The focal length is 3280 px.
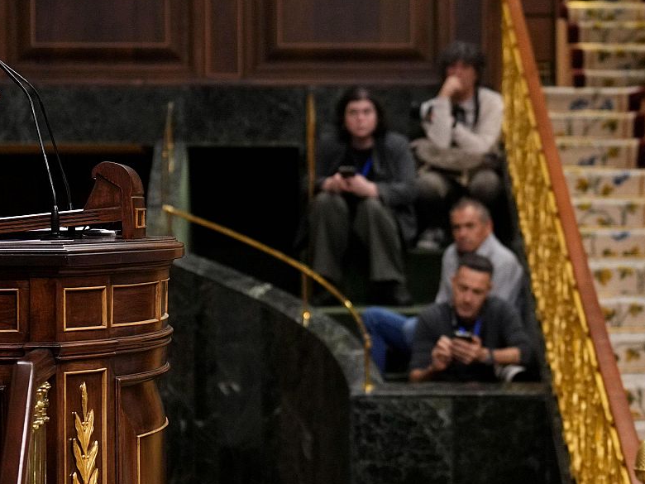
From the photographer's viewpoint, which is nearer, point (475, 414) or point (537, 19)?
point (475, 414)

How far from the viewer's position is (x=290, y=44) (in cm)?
1355

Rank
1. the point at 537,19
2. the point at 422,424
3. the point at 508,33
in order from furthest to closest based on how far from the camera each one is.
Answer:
the point at 537,19
the point at 508,33
the point at 422,424

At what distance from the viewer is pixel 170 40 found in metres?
13.5

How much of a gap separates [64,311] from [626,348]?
21.0ft

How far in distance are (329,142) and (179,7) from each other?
5.85 ft

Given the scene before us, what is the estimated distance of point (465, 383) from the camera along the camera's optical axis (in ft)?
31.9

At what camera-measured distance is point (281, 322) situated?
10.5 m

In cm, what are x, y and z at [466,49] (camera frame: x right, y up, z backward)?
(54, 72, -1231)

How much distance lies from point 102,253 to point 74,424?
252mm

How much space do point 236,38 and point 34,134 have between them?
36.3 inches

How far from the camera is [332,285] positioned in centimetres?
1124

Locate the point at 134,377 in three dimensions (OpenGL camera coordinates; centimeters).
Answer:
(-28, -20, -494)

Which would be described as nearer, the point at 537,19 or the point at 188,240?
the point at 188,240

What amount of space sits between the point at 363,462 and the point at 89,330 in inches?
188

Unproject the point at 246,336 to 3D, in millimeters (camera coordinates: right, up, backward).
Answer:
(-250, -309, -10761)

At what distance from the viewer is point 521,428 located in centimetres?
946

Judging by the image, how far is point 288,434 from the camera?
34.4 feet

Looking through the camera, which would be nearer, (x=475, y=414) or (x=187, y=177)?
(x=475, y=414)

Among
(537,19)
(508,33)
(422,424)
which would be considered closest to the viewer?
(422,424)

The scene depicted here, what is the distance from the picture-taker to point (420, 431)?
943 centimetres

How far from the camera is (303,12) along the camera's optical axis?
13.5 metres

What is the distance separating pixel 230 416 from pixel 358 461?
1.43 m
